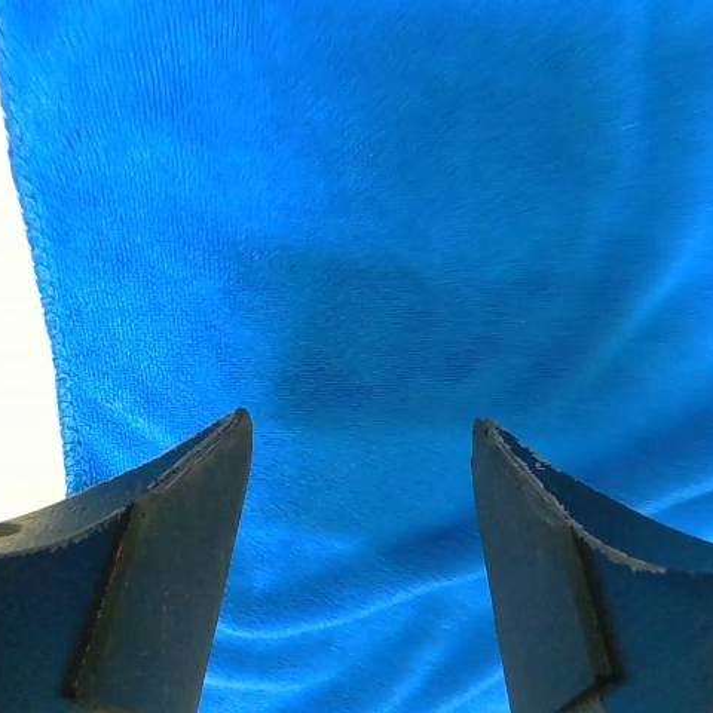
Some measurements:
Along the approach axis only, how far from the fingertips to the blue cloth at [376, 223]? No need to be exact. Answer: 4 cm
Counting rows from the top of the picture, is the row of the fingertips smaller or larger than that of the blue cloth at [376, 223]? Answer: larger
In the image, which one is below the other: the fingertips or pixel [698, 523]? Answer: pixel [698, 523]
